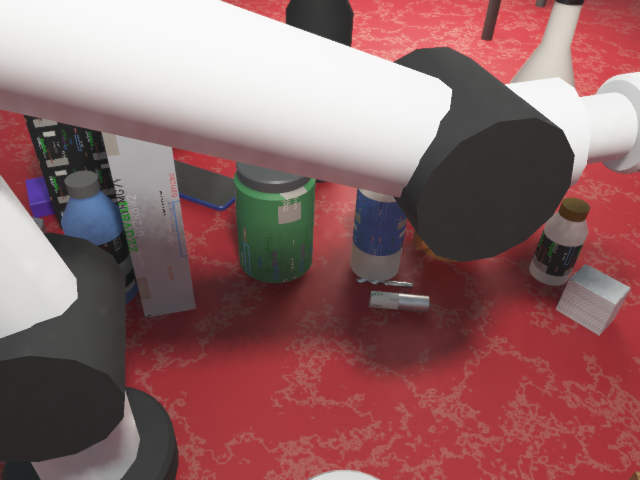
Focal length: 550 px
When you look at this photo, can you tell me which of the two, the battery seen at 399,301 or the box seen at 39,197, is positioned farther away from the camera that took it? Answer in a sentence.
From the camera's viewpoint, the farther of the battery seen at 399,301 and the box seen at 39,197 is the box.
What's the depth of the jar seen at 274,222 in this frame (metres)? Answer in a sentence.
The camera's distance to the jar seen at 274,222 comes out to 0.581 metres.
Taking depth into account, what's the distance between the battery seen at 399,301 and the surface at 419,379 (metres)? Answer in a sentence.
In the real scene, the battery seen at 399,301 and the surface at 419,379 are separated by 0.094 metres, point to point.
What distance separates the surface at 469,144 from the camera (metres)? Answer in a sentence.
The camera is separated from the surface at 469,144 by 0.288 metres.
